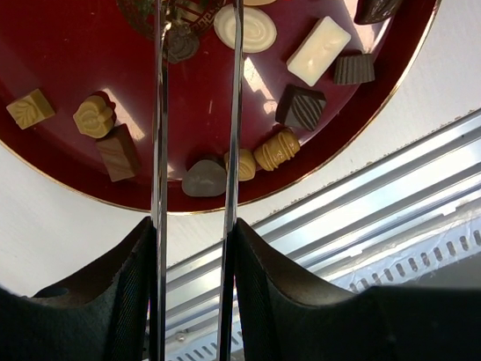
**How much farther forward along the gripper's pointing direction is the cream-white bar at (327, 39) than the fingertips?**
Approximately 4.5in.

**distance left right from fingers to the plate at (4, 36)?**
4.8in left.

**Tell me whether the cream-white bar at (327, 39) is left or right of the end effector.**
Right.

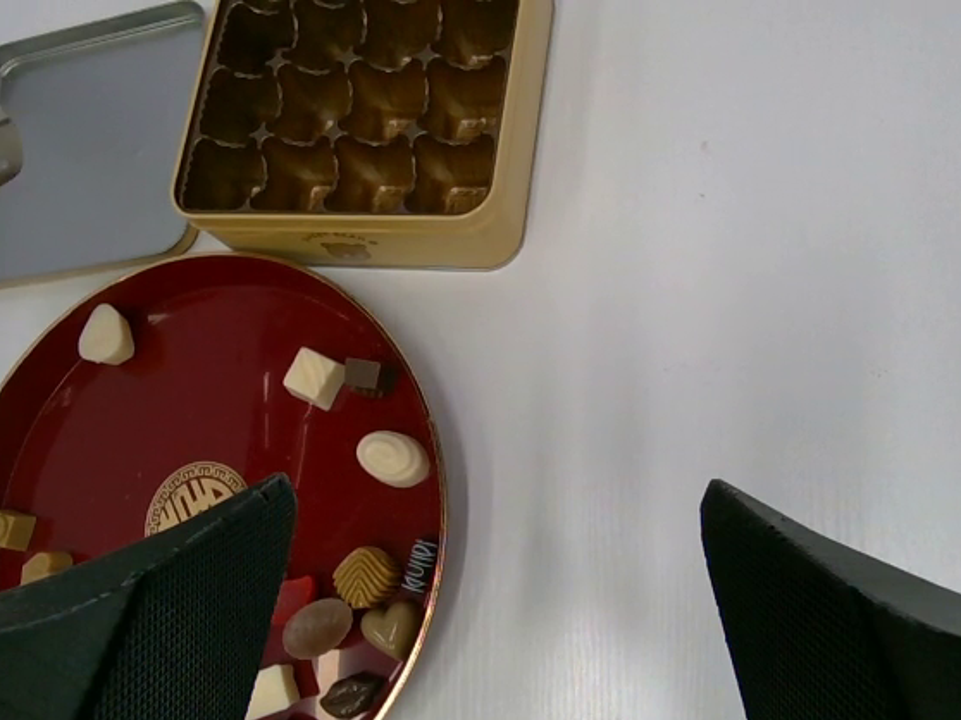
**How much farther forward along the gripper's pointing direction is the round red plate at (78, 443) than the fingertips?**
Approximately 6.3in.

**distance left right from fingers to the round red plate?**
10.0in left.

